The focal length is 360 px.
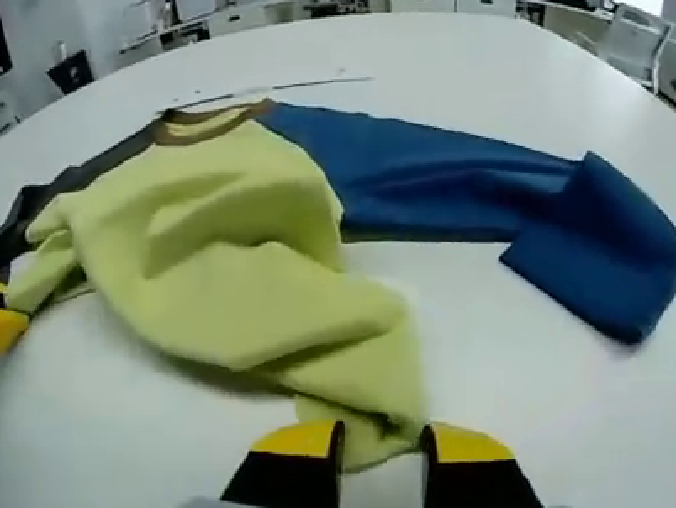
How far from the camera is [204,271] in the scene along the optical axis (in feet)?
0.53

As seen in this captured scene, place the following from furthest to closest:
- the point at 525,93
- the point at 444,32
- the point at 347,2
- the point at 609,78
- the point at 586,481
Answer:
the point at 347,2 → the point at 444,32 → the point at 609,78 → the point at 525,93 → the point at 586,481

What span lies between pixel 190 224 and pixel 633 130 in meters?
0.41

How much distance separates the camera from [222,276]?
6.17 inches

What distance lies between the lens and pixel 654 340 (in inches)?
4.56

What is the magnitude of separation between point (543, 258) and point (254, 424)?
0.515 ft

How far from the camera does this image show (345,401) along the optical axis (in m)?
0.12

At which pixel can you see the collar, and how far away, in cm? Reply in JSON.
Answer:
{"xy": [205, 123], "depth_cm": 32.5}

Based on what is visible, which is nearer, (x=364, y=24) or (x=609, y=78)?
(x=609, y=78)

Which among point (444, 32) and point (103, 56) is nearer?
point (444, 32)

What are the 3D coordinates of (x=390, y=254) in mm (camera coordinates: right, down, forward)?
(27, 0, 179)

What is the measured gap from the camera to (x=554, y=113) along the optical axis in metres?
0.28

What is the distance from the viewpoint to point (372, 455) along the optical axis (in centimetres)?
10.9

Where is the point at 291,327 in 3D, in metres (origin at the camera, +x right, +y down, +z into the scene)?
(-0.018, 0.028, 0.134)

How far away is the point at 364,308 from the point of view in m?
0.14

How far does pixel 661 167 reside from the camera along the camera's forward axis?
21.1 cm

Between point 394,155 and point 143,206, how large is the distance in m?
0.17

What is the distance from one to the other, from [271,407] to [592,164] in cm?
20.7
